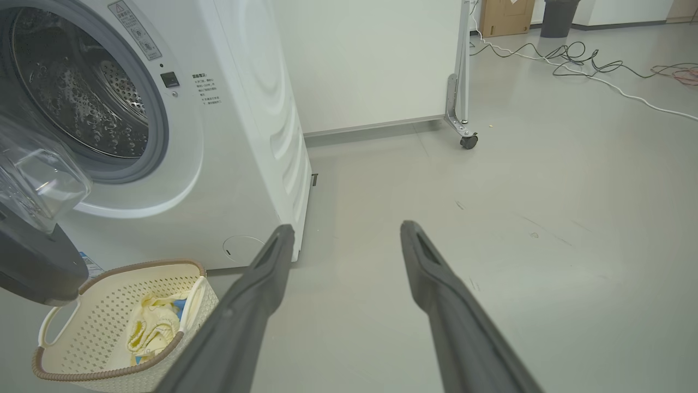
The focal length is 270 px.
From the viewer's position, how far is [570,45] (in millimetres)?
1789

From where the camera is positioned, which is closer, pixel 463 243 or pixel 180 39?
pixel 180 39

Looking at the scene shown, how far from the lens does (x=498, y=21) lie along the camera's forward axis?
2.384 metres

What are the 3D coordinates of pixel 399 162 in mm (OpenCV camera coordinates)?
(184, -127, 1005)

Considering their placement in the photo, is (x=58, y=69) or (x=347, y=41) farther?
(x=347, y=41)

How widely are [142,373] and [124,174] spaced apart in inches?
13.90

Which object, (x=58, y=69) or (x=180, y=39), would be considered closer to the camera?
(x=180, y=39)

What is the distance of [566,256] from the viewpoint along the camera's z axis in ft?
1.983

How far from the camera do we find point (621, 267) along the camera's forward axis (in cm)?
56.1

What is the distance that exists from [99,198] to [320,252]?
496 millimetres

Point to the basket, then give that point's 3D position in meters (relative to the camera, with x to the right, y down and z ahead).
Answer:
(82, 327), at (-0.532, 0.258, 0.513)

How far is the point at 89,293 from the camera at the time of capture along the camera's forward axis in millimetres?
534

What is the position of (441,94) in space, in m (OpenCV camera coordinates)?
(0.361, -0.401, 1.059)

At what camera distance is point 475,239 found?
26.64 inches

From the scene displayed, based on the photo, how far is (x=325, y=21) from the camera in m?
0.885

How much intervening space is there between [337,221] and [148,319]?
48.1 cm

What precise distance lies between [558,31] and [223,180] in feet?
9.626

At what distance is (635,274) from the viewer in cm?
54.5

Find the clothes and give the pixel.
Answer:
[152,325]
